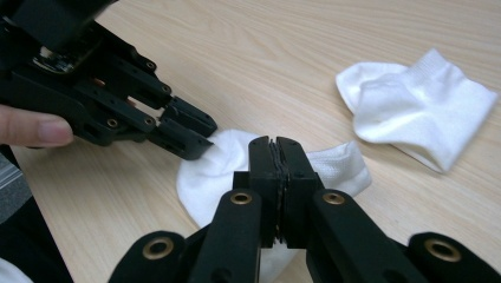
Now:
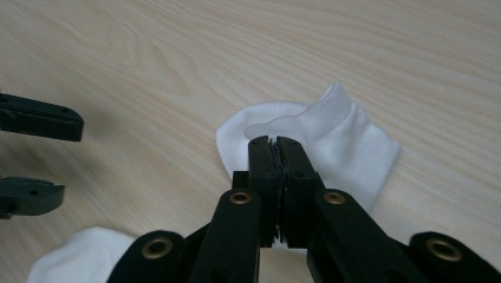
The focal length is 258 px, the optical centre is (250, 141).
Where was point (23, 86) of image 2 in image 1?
[145, 55]
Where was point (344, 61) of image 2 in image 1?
[400, 40]
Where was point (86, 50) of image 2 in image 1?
[193, 33]
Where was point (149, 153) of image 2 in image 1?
[247, 94]
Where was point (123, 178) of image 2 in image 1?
[228, 109]
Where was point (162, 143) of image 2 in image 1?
[257, 88]
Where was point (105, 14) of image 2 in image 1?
[206, 13]
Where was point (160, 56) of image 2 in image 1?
[251, 37]
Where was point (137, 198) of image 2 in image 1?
[240, 121]
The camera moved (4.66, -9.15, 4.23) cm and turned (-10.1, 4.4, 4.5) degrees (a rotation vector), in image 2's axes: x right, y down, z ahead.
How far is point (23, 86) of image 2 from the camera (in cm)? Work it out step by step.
Same point in image 1: (145, 55)
Lens distortion: small
Corrected for the turn = (145, 55) rotated by (10.1, -4.4, -4.5) degrees = (102, 7)
Disparity in x = 102 - 23 = 79 px
Pixels from centre = 102 - 250 = -148 px
Depth = (focal length · move right - pixels from centre · move ahead) / disparity = (258 · 4.66 - (-148) · 4.23) / 79 = (1202.28 - (-626.04)) / 79 = 1828.32 / 79 = 23.1 cm
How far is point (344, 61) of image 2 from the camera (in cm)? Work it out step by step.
Same point in image 1: (400, 40)
Lens distortion: small
Corrected for the turn = (400, 40) rotated by (10.1, -4.4, -4.5) degrees = (376, -23)
Disparity in y = -23 - 61 = -84 px
Pixels from centre = -23 - 141 = -164 px
Depth = (focal length · move down - pixels from centre · move ahead) / disparity = (258 · (-9.15) - (-164) · 4.23) / (-84) = (-2360.7 - (-693.72)) / (-84) = -1666.98 / (-84) = 19.8 cm
